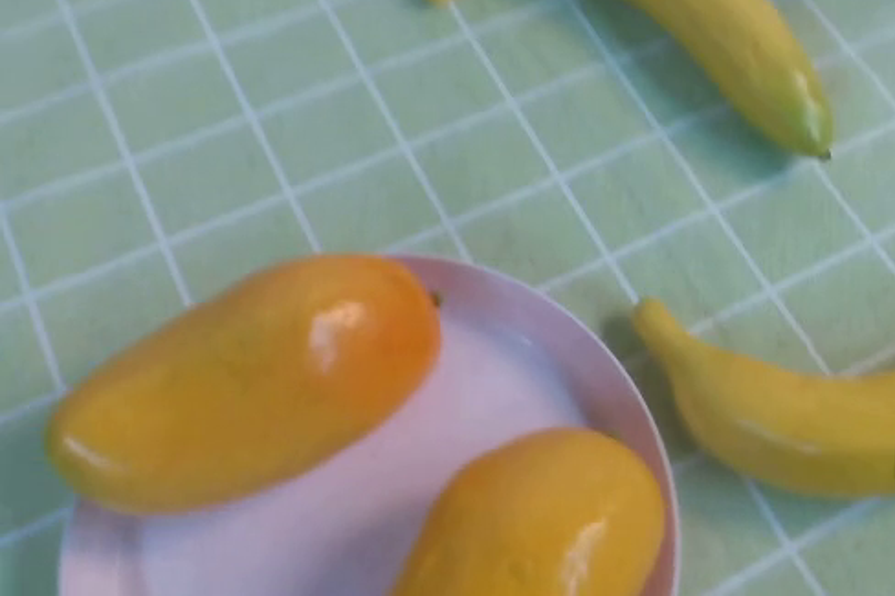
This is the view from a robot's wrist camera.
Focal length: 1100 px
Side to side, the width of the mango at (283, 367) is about 57mm.
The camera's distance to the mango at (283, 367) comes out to 315mm.
